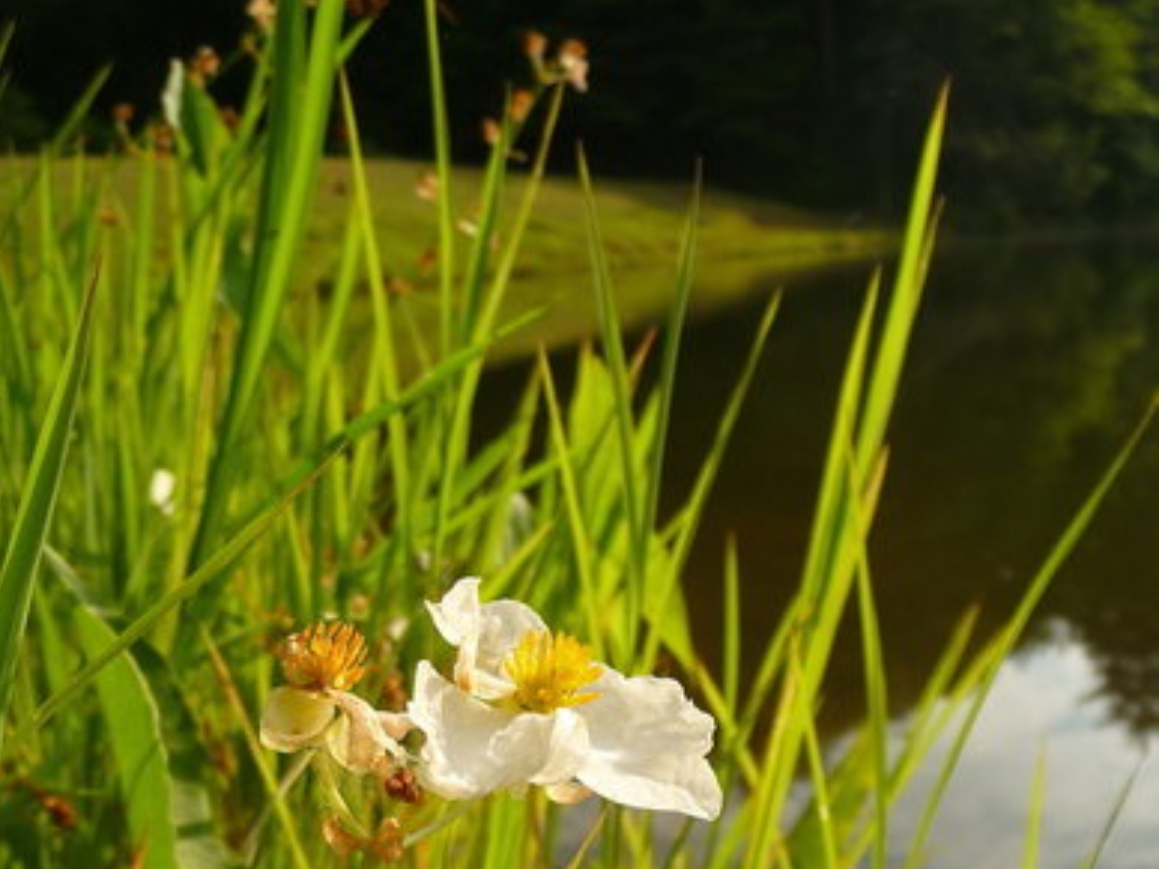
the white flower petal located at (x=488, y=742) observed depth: 40.5 cm.
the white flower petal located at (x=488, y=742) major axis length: 2.5 cm.
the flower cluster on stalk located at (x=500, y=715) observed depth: 41.2 cm.
